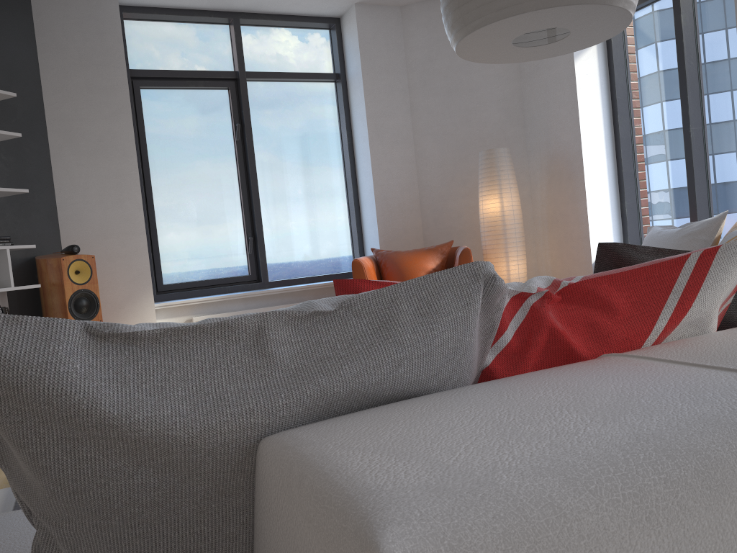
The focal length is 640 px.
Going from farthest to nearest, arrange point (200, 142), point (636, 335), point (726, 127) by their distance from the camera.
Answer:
point (200, 142) > point (726, 127) > point (636, 335)

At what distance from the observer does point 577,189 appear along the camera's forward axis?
4.98m

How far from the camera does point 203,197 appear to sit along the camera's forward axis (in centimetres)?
550

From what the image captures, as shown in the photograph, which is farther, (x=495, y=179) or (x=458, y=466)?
(x=495, y=179)

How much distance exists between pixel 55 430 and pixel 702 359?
0.59 m

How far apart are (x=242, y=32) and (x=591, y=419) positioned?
5799 mm

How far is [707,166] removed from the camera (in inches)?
176

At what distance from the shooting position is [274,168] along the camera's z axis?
5.76 m

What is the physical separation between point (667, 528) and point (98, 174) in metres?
4.94

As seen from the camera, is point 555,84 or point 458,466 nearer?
point 458,466

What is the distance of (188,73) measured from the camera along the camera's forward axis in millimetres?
5389

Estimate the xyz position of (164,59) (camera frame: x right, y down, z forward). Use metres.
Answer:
(-1.72, -1.83, 5.37)

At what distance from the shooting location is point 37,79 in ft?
14.9

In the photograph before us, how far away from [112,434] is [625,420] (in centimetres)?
39

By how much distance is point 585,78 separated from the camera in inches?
193

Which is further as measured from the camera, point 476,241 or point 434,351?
point 476,241

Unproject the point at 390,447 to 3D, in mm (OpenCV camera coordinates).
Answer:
(15, 117, 437)

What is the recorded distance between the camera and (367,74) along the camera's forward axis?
5631mm

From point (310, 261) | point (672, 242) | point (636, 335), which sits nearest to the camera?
point (636, 335)

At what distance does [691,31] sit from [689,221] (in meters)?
1.32

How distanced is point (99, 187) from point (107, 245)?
434 millimetres

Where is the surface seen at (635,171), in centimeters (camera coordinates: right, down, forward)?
(211, -83, 503)

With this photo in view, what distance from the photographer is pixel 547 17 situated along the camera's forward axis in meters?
1.81
